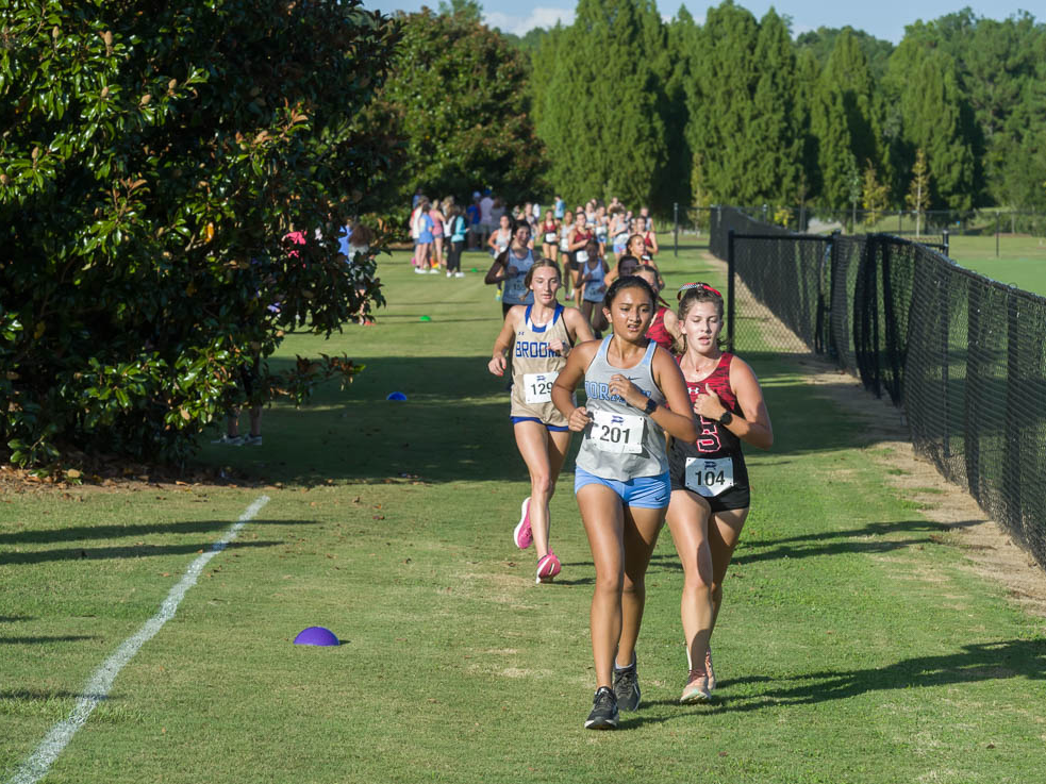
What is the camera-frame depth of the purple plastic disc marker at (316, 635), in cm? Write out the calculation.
Edges: (293, 639), (339, 642)
Real size across the view ≈ 24.2 cm
Apparent size = √((339 − 293)² + (642 − 639)²) = 46 px
Focal length ≈ 2960 px
Distance = focal length × real size ÷ apparent size = 2960 × 24.2 ÷ 46 = 1557.2 cm
